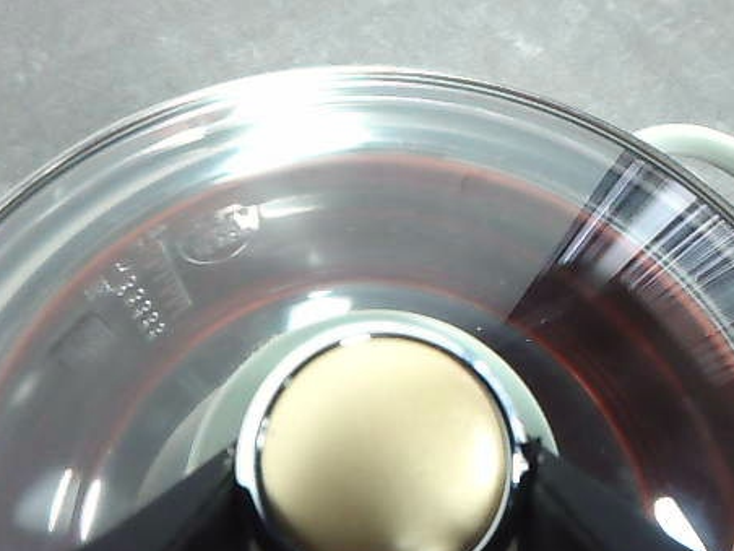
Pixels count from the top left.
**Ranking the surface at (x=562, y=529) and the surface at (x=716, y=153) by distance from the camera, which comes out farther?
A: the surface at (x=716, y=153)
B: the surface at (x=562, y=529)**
A

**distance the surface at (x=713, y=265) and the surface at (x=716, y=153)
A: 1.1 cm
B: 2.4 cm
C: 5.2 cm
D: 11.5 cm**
C

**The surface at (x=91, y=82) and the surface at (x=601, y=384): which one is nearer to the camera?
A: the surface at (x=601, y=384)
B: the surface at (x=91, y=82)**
A

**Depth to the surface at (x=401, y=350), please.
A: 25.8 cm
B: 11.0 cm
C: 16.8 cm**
B

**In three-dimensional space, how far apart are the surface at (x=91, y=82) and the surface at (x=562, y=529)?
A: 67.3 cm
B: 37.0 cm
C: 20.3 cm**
B

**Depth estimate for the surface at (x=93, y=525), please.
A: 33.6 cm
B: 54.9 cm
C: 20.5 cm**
C

